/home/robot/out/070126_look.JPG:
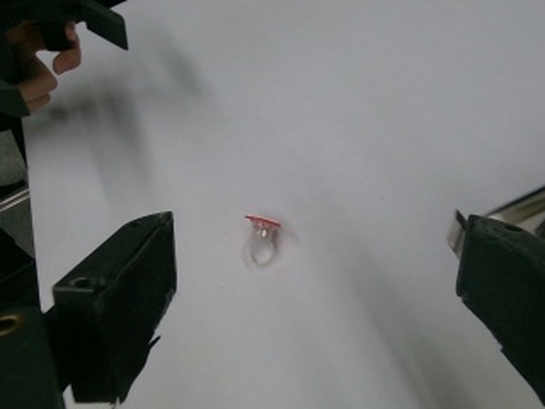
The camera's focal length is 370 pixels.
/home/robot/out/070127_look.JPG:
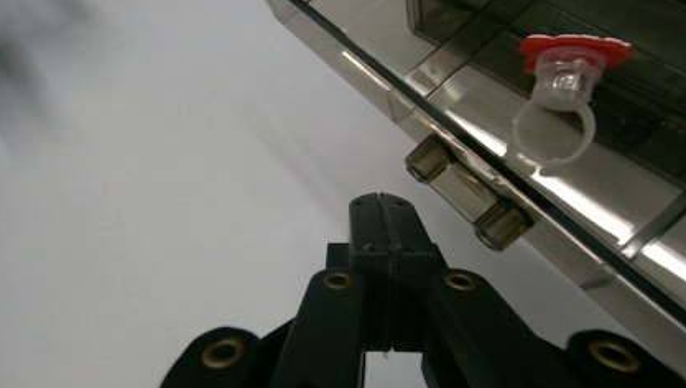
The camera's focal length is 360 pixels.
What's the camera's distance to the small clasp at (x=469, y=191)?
About 9.1 cm
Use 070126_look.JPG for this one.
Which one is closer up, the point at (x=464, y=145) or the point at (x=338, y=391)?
The point at (x=338, y=391)
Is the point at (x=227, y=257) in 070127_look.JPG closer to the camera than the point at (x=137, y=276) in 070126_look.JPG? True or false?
False
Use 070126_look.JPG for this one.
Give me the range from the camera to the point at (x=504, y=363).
About 19.2 cm
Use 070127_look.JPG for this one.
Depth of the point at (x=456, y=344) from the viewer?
About 5.7 cm
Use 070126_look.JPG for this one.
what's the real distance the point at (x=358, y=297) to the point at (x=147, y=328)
About 17.2 cm
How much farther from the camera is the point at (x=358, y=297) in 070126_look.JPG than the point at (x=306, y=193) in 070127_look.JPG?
3.4 cm
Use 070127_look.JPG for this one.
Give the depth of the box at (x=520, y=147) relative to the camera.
About 17.3 cm
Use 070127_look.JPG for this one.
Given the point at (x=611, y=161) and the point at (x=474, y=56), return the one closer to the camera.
The point at (x=611, y=161)
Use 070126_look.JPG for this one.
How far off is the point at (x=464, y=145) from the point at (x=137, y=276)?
About 25.5 cm
